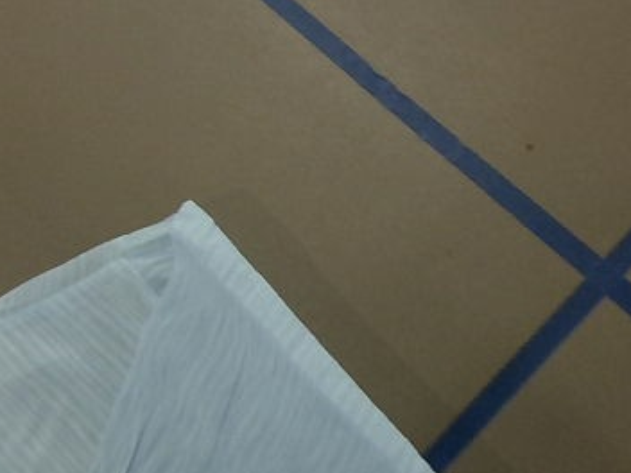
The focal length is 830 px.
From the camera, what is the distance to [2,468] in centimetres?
38.0

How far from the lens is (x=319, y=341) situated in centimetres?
34.8

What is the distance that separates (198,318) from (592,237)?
0.167 metres

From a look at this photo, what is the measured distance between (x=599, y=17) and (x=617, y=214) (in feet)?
0.282

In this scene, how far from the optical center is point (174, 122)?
39.6 centimetres

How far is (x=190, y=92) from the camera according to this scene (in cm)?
39.8

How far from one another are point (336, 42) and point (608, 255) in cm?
15.5

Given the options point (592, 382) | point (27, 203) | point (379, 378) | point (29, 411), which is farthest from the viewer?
point (27, 203)

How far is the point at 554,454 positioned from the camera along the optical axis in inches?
12.15

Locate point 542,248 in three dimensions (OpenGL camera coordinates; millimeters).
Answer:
(91, -5, -328)

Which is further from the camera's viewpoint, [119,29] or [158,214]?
[119,29]

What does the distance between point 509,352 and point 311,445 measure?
0.086m

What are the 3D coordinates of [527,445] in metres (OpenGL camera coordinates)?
(0.081, -0.079, -0.312)

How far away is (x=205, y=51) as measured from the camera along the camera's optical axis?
1.315 feet

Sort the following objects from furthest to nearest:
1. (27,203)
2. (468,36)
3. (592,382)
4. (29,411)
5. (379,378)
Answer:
(27,203) > (29,411) > (468,36) > (379,378) > (592,382)

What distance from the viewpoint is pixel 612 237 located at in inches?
12.62

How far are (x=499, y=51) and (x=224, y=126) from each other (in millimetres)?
129

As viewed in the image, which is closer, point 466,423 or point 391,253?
point 466,423

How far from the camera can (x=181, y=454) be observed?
13.80 inches

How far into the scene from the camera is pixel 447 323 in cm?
33.3

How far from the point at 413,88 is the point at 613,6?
0.090 meters

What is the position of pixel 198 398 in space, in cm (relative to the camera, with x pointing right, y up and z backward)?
(-4.9, -6.8, -35.1)

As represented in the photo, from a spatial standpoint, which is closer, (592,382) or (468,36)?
(592,382)
